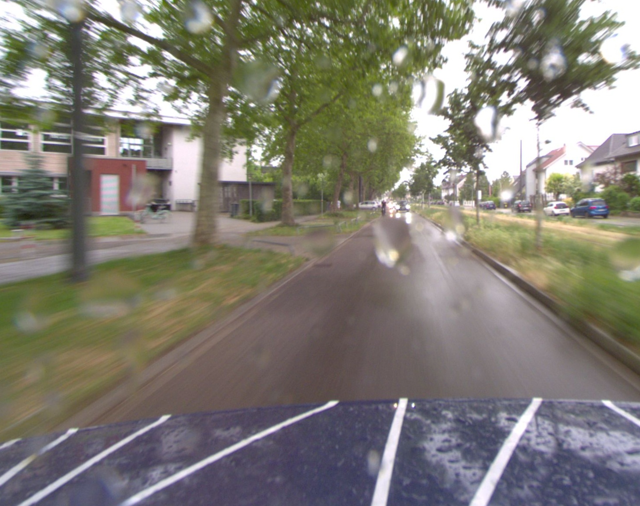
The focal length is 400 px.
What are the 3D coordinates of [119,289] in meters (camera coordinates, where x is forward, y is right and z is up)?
(7.94, -3.32, -0.57)

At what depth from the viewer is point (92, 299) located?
749 centimetres

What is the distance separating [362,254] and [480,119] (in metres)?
6.80

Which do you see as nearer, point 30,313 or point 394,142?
point 30,313

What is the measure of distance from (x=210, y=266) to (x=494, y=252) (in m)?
6.80

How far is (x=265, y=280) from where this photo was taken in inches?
340

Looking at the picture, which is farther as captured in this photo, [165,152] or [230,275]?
[165,152]

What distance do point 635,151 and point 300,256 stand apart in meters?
39.9

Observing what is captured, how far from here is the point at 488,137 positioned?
13.7 m

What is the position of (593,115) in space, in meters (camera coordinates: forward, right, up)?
(7.42, 6.04, 2.99)

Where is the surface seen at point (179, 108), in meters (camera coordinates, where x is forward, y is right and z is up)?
(19.38, -6.22, 6.73)

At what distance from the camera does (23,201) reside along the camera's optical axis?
20.7m

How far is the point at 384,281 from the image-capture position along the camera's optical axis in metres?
8.27

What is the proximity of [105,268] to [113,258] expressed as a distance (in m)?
2.51

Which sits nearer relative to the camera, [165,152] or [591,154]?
[165,152]

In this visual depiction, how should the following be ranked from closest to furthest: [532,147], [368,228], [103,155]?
[532,147]
[368,228]
[103,155]

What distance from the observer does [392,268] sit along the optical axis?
31.5ft

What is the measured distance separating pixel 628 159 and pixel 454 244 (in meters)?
37.0

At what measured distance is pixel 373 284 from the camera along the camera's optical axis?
8023 mm

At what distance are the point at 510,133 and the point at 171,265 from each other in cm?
1339

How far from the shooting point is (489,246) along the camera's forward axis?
33.9 feet

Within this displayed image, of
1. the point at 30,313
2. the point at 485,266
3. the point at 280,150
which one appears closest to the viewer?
the point at 30,313

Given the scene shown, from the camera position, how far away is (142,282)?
8.70 m
